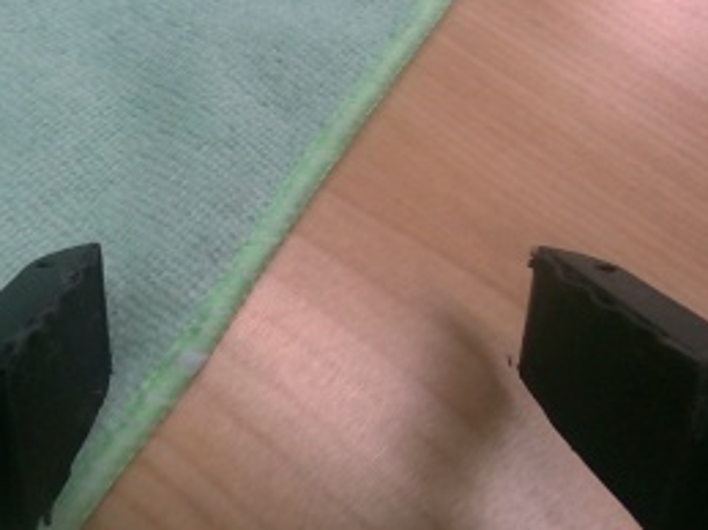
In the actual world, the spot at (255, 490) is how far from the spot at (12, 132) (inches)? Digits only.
3.3
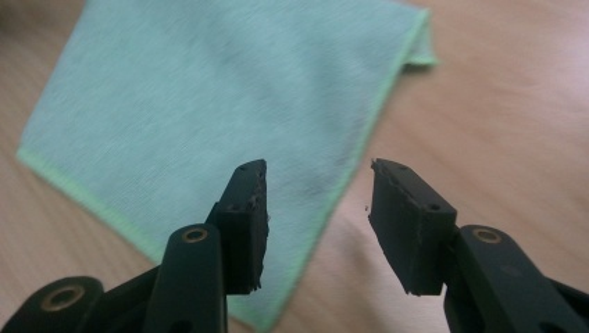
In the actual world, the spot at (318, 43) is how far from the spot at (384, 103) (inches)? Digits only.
2.0
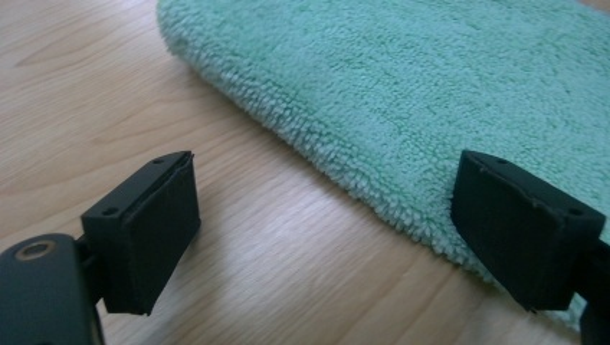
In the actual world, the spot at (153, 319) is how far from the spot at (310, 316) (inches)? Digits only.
1.8
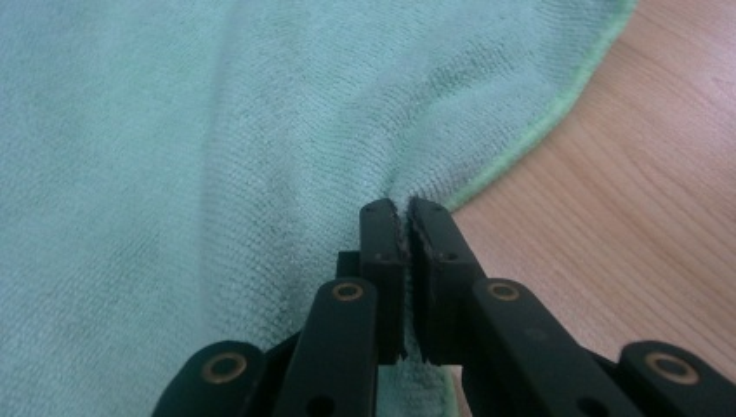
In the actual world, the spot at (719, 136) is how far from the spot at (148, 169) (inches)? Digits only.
7.4
